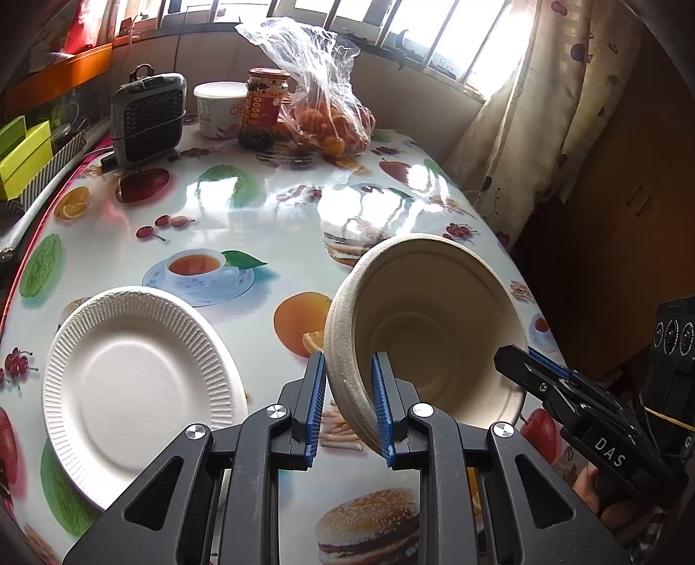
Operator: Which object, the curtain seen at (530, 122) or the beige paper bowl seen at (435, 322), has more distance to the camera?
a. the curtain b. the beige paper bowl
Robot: a. the curtain
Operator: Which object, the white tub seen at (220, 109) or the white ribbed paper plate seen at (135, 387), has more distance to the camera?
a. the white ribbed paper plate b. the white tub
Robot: b. the white tub
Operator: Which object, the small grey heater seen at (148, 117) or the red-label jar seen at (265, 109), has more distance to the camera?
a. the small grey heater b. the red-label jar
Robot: b. the red-label jar
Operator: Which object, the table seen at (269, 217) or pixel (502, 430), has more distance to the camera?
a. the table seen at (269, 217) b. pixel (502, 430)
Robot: a. the table seen at (269, 217)
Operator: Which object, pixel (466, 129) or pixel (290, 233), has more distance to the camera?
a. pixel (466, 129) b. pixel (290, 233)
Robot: a. pixel (466, 129)
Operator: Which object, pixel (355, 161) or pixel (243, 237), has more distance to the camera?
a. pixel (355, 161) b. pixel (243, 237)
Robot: a. pixel (355, 161)
